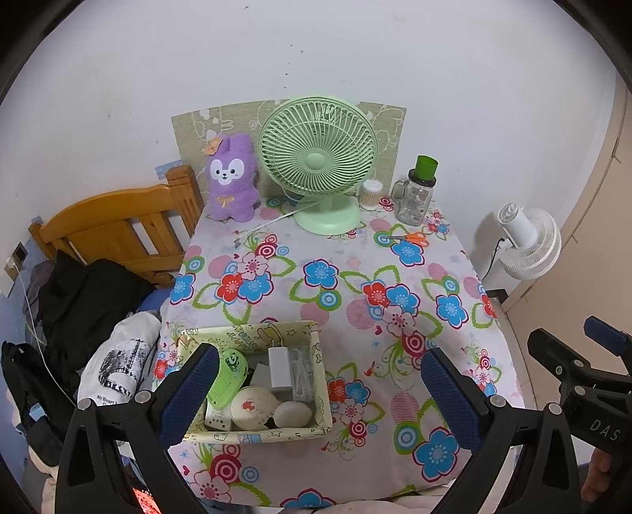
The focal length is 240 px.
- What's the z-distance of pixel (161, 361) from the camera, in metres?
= 0.366
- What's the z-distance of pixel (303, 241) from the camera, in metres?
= 0.565
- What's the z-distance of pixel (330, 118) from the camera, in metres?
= 0.330
